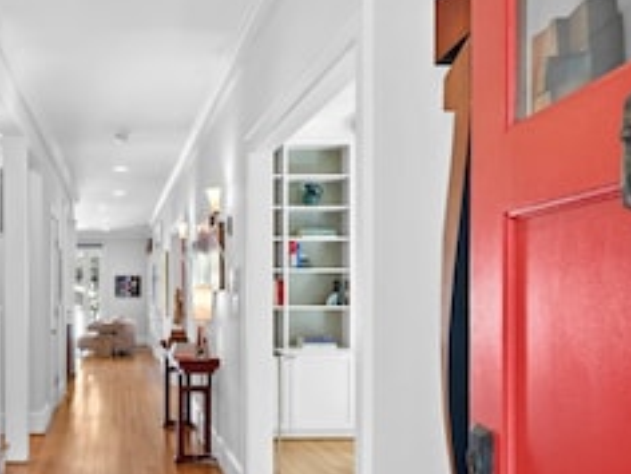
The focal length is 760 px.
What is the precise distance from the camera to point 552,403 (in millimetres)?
939

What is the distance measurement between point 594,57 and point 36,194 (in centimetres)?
625

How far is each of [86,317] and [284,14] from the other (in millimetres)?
14364

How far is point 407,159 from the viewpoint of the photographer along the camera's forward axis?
82.5 inches

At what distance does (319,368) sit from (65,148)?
10.8ft

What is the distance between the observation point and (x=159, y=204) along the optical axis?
12.3m

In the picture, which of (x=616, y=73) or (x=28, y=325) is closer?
(x=616, y=73)

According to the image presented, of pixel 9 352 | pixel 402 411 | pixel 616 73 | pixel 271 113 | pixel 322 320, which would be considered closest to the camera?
pixel 616 73

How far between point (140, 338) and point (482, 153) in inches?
637

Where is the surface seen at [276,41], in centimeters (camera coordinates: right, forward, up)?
(-22, 363, 89)

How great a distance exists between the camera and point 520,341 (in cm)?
101

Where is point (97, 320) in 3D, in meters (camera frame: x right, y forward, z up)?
(-5.00, 16.56, -1.89)

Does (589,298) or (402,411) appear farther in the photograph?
(402,411)

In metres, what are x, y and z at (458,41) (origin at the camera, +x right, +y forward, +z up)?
(0.25, 1.62, 0.37)

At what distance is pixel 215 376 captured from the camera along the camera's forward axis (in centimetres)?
574

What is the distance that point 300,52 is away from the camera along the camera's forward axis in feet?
10.3

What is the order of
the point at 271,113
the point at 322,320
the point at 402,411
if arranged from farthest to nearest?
1. the point at 322,320
2. the point at 271,113
3. the point at 402,411

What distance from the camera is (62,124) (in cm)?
620

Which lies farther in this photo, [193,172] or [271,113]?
[193,172]

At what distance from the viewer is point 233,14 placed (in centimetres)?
396

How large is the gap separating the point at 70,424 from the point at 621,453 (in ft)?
22.1

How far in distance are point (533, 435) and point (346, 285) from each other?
596cm

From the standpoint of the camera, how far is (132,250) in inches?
678
